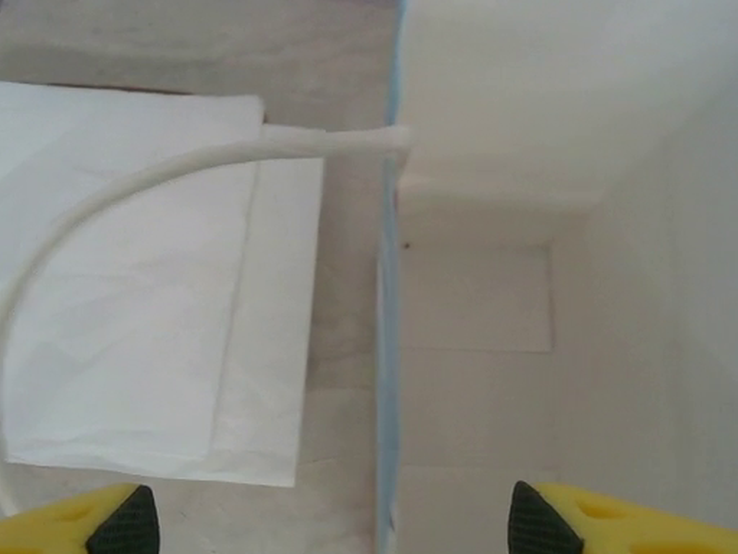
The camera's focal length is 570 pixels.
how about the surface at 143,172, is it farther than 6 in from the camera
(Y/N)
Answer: Y.
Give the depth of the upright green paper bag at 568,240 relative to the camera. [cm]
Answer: 34.5 cm.
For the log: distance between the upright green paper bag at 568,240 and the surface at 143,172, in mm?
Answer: 250 mm.
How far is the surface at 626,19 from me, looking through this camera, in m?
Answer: 0.179 m.
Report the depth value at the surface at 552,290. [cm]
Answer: 36.9 cm.
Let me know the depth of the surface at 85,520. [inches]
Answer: 2.8 in.
